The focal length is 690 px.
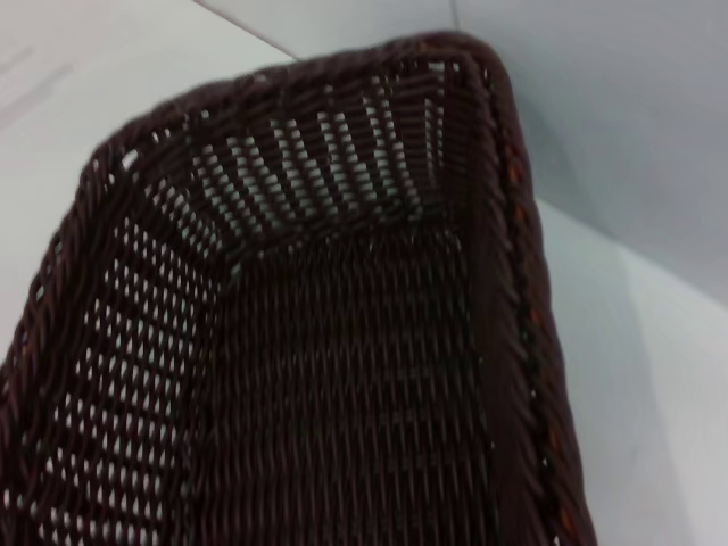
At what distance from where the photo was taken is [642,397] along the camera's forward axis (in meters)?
0.307

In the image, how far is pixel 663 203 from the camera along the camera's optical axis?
0.298m

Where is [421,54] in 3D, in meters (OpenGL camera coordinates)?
(0.022, 0.097, -0.304)

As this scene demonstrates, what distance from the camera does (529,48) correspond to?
0.291m

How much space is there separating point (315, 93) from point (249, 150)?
4.8 centimetres

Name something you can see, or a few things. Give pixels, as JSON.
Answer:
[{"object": "basket", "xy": [506, 296]}]

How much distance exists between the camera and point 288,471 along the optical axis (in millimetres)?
318

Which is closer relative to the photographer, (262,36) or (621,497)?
(621,497)

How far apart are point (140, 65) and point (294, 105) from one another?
238 mm

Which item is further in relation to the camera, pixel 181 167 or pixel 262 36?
pixel 262 36

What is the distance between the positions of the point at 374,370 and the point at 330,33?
0.211m

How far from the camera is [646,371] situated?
0.313 meters

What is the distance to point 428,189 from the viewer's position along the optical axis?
37.1 cm

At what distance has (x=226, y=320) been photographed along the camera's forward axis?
14.91 inches

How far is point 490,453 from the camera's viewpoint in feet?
0.998

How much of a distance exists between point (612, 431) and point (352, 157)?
18.1 cm

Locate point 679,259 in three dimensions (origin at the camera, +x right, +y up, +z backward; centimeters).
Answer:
(14.1, 0.7, -31.9)
